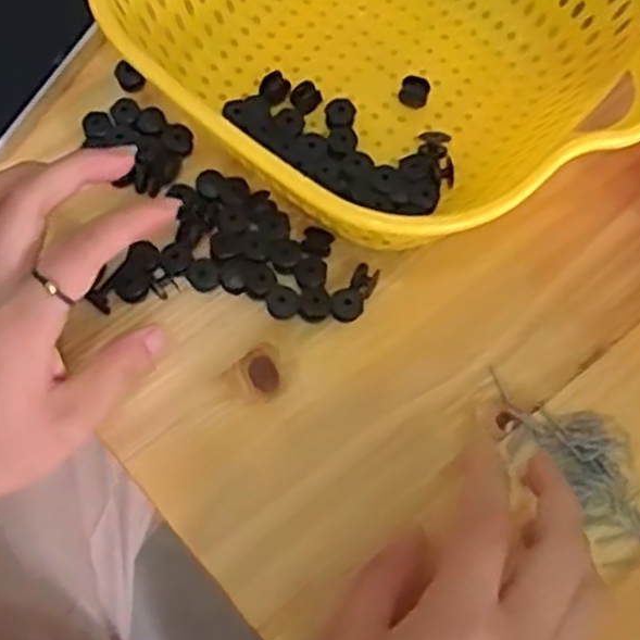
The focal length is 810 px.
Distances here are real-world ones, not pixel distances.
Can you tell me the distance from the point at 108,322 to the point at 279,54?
0.157 metres

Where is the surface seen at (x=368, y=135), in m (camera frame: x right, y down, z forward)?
(0.021, -0.084, 0.390)

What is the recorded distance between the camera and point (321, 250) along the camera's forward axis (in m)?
0.363

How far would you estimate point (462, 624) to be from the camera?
0.256 metres

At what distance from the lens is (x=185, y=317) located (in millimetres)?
356

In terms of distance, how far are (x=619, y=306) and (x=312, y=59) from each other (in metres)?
0.185

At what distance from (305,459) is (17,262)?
5.40 inches

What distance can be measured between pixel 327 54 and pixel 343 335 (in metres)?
0.144

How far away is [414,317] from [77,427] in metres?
0.150

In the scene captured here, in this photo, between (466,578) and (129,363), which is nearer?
(466,578)

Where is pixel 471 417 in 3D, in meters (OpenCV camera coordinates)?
(0.062, 0.042, 0.344)

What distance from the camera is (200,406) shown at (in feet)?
1.117

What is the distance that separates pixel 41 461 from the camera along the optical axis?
310mm

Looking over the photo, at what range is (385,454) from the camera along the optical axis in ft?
1.101

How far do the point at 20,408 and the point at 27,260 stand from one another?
56 millimetres

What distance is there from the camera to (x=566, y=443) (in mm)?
331

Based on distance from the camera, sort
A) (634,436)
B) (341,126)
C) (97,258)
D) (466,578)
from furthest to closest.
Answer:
(341,126)
(634,436)
(97,258)
(466,578)

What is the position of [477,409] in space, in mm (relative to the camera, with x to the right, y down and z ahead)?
(65, 38, 345)

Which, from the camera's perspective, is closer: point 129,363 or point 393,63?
point 129,363

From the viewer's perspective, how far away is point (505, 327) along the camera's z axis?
1.185 ft

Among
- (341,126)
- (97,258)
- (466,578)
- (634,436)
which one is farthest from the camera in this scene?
(341,126)

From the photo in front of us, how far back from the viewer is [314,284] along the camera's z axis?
0.353 metres
